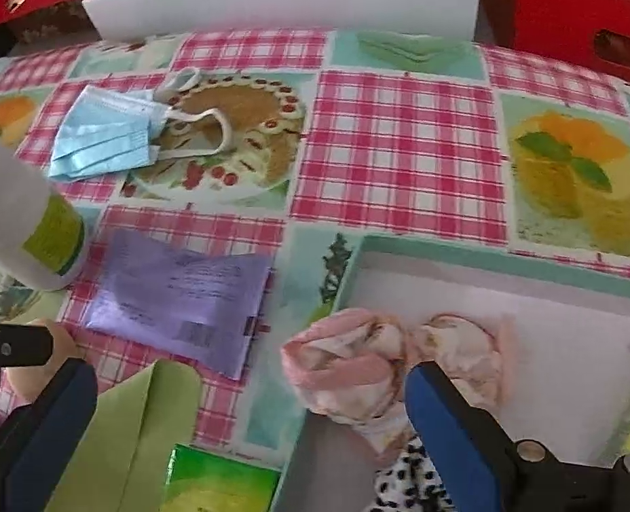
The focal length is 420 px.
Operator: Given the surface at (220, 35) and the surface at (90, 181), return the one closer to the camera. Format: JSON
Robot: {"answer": "surface at (90, 181)"}
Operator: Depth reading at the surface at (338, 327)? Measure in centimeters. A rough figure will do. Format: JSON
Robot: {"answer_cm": 16}
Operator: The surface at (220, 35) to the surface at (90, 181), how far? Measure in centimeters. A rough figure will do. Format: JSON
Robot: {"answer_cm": 17}
